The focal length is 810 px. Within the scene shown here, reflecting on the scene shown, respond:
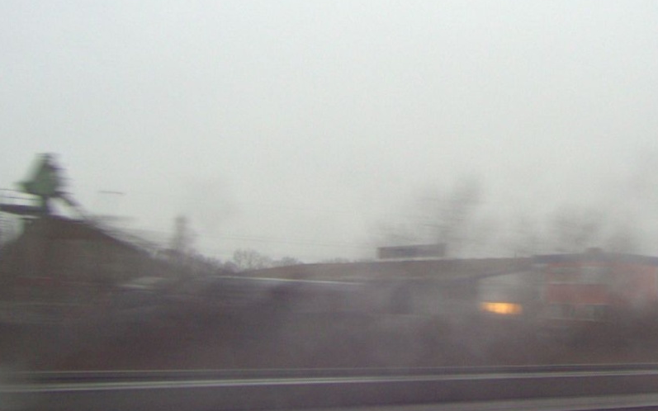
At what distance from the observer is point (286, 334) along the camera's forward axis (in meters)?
21.3

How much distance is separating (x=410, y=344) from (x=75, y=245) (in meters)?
10.7

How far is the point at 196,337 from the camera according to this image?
2048cm

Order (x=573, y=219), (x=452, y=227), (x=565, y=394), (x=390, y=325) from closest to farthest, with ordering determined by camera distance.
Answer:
(x=565, y=394) < (x=390, y=325) < (x=452, y=227) < (x=573, y=219)

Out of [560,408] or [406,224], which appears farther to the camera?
[406,224]

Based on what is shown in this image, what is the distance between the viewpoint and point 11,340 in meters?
18.6

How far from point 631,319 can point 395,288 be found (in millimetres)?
15813

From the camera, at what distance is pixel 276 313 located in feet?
71.2

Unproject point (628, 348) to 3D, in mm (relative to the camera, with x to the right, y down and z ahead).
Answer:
(10787, 4903, 28211)

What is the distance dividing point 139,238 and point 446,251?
35.4 feet

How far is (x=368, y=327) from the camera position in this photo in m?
23.1

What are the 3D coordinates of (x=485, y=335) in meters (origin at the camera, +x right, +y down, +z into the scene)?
(5.81, 4.59, 29.45)

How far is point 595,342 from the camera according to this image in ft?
100

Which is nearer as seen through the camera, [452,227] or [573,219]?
[452,227]

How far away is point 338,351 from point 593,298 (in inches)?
617

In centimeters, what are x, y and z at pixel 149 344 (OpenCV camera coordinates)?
(-470, 351, 2141)

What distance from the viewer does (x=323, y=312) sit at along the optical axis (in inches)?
946

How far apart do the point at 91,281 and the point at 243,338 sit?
4.42 m

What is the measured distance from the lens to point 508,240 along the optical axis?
3413 cm

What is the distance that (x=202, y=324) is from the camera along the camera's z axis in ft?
75.8

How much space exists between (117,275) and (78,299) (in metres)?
2.25

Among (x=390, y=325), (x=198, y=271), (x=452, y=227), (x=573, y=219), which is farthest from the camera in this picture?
(x=573, y=219)

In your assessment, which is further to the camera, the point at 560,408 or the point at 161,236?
the point at 161,236
